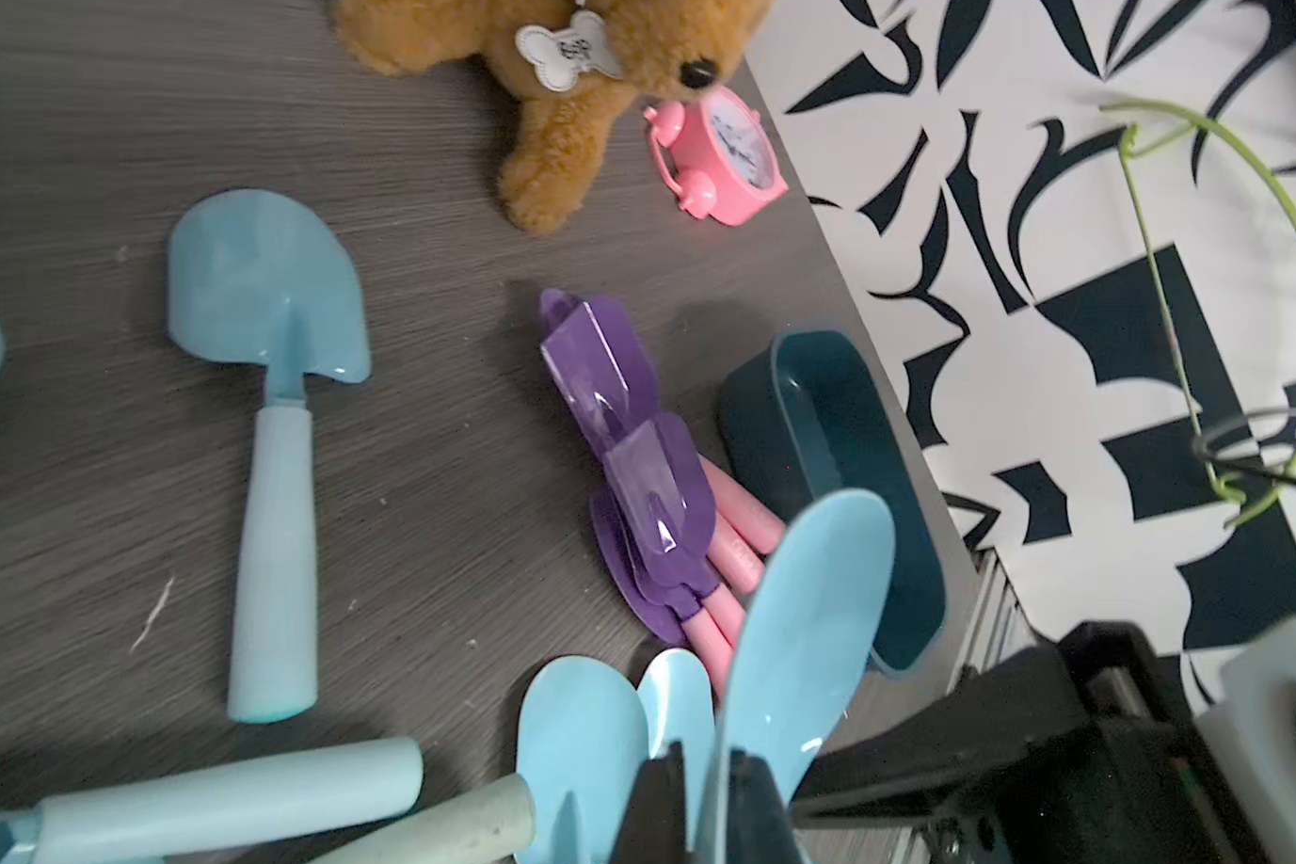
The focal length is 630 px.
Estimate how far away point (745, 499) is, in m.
0.417
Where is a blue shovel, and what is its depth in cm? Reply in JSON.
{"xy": [264, 291], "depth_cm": 24.3}
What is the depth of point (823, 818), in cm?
15.1
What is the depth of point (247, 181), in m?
0.274
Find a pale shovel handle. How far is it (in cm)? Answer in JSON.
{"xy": [465, 832], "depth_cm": 22.6}
